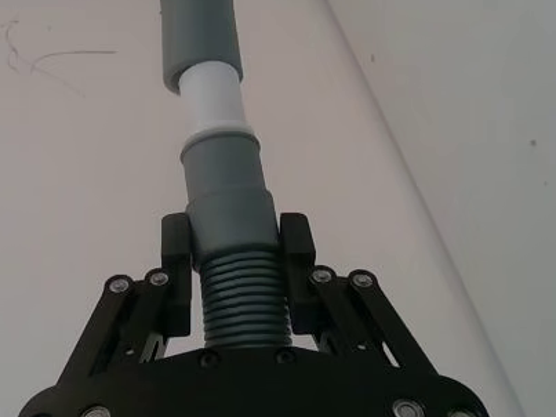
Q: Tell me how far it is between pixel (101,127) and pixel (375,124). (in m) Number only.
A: 0.273
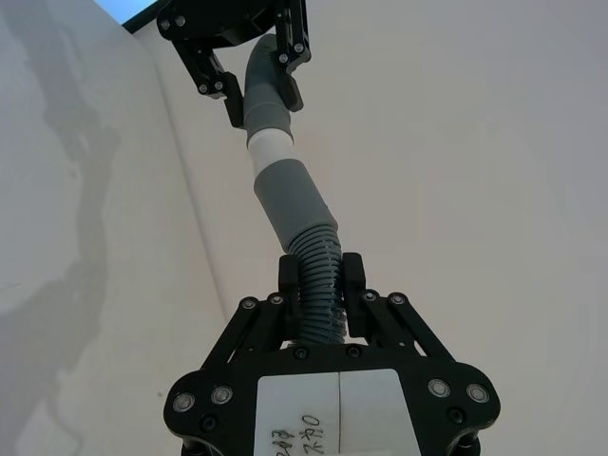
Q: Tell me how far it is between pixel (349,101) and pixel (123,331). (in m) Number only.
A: 0.441
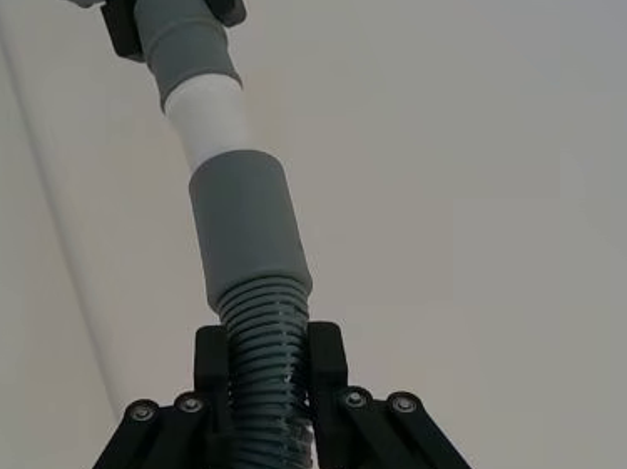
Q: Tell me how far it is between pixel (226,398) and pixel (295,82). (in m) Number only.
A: 0.443
